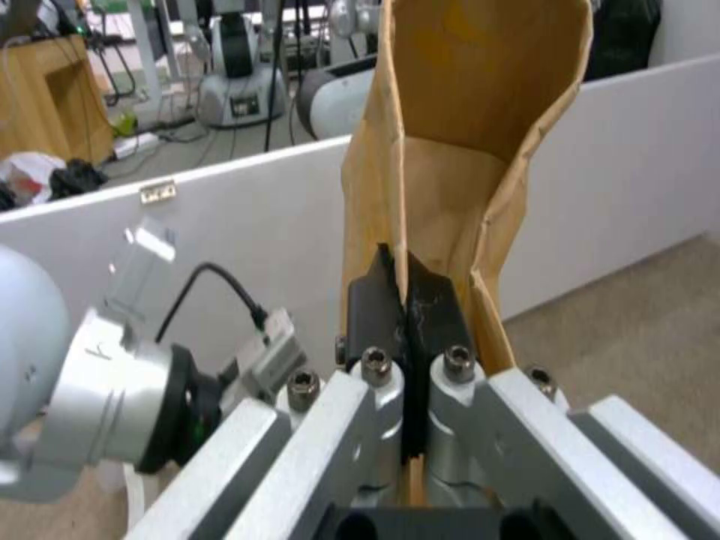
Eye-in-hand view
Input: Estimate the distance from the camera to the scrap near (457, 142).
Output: That's 0.212 m.
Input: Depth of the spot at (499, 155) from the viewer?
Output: Approximately 0.207 m.
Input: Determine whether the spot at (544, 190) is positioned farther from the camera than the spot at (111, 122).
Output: No.
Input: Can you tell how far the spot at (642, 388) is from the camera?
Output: Approximately 0.751 m.
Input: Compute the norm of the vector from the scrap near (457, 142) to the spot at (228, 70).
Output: I'd say 2.282 m.
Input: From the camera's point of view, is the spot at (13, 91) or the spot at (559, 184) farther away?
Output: That would be the spot at (13, 91).
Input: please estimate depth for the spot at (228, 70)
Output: The depth is 2.152 m.
